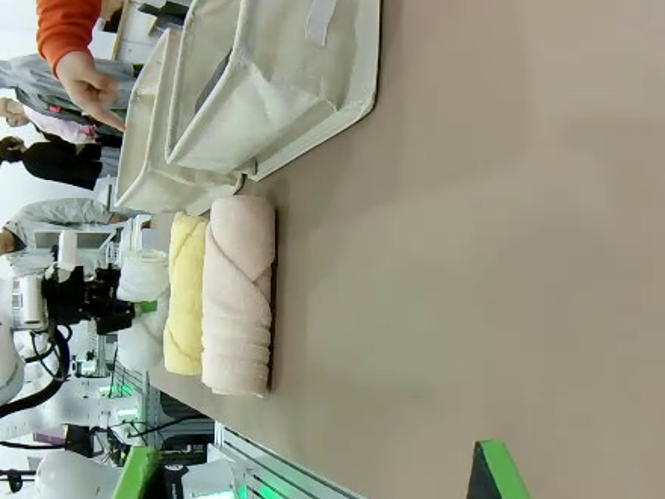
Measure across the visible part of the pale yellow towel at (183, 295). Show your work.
True size ~ 21.4 cm
Edge pixels: (181, 374), (187, 215)
Apparent size = sqrt((187 - 181)**2 + (374 - 215)**2) = 159 px
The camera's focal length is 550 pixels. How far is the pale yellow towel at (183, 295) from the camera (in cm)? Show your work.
Depth = focal length * true size / apparent size = 550 * 21.4 / 159 = 74.0 cm
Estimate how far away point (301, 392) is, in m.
0.53
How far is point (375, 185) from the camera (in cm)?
43.6
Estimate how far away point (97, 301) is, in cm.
80.3
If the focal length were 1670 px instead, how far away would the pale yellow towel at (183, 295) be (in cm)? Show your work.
Depth = focal length * true size / apparent size = 1670 * 21.4 / 159 = 224.8 cm
